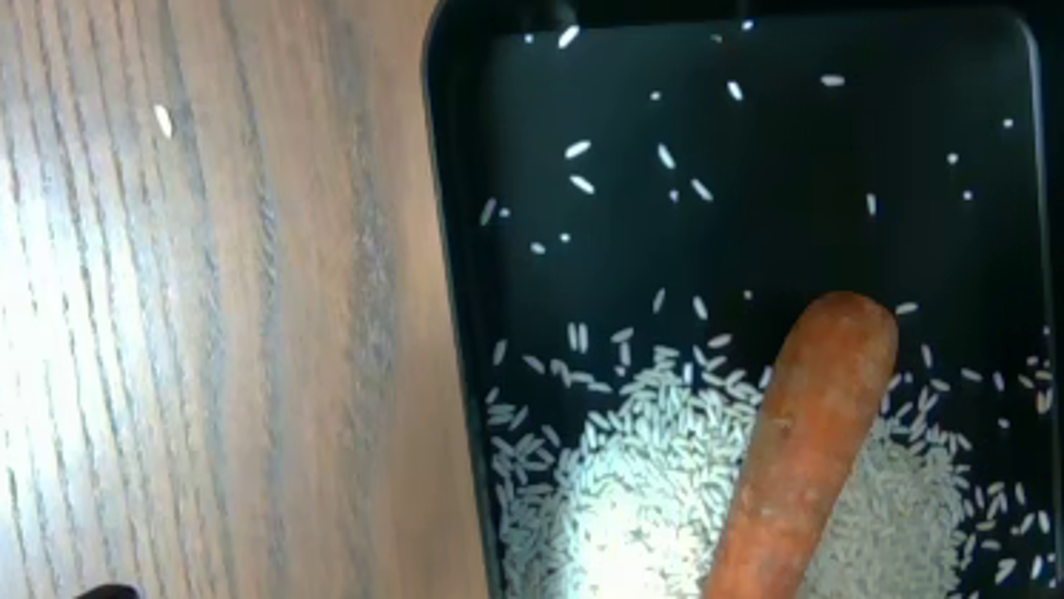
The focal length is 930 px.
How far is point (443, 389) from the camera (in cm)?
22.9
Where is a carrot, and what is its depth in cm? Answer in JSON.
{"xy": [837, 363], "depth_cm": 22.2}
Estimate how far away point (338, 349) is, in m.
0.222
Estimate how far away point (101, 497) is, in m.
0.211
